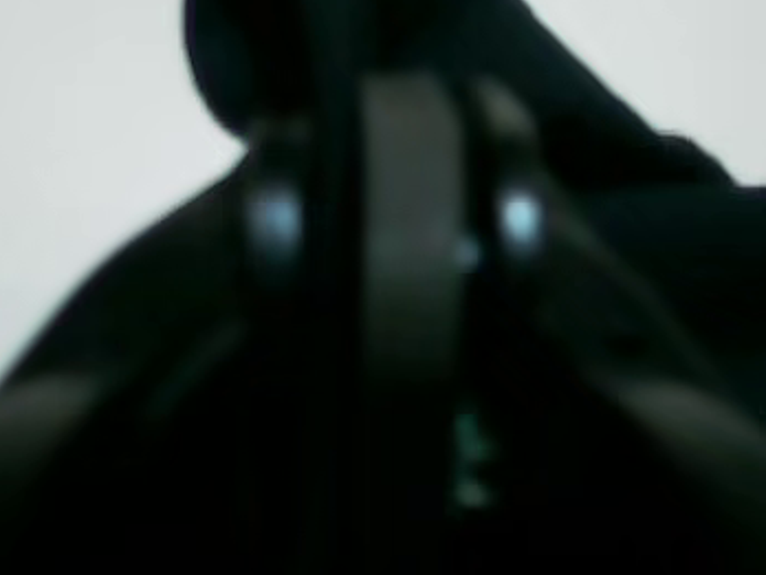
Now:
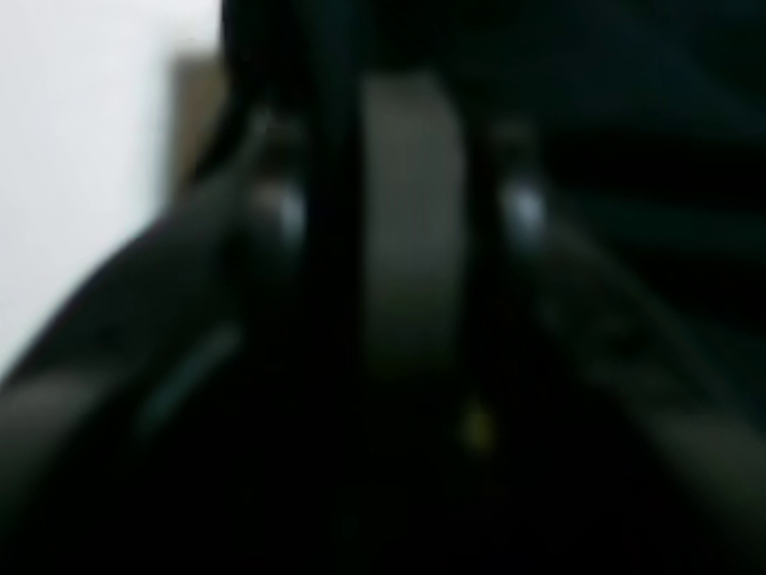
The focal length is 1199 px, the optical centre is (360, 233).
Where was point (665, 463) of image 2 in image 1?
on the gripper
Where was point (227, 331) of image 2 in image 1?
on the gripper
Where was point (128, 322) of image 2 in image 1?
on the gripper
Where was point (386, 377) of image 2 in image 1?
moved
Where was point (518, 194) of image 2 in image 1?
on the gripper
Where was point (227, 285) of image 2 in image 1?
on the gripper
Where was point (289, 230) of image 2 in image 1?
on the gripper
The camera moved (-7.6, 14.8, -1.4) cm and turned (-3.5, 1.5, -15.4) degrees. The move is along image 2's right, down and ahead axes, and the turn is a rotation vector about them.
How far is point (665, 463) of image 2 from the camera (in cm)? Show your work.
Match in image 1: it moves with the camera, so can't triangulate
Depth by eye: about 7.8 cm
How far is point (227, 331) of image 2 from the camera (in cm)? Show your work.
Match in image 1: it moves with the camera, so can't triangulate
Depth by eye: about 9.3 cm
